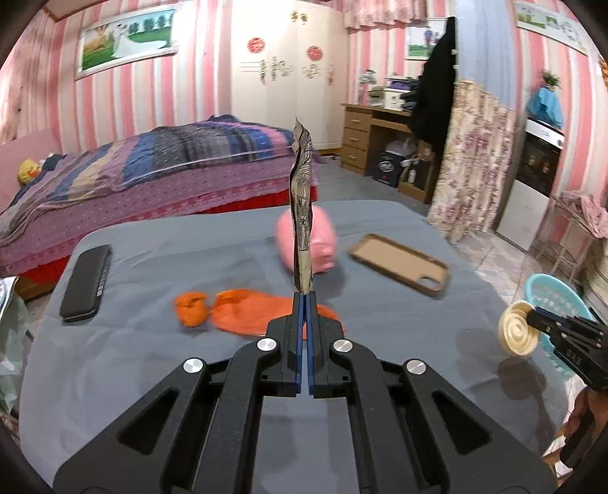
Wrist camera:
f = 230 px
The spot at pixel (196, 123) — depth? Use cm. Round it. Say it as you would aloud.
One hundred ninety-two centimetres
The snack wrapper at (302, 213) — depth? Use cm. Round it. Say it as you would aloud.
Twelve centimetres
The spot at pixel (339, 104) — depth? Use cm. Round it. Say it as you would aloud.
Two hundred seventy centimetres
The spot at pixel (423, 136) — depth? Use cm. Round it. Say it as you would aloud.
One hundred forty-seven centimetres
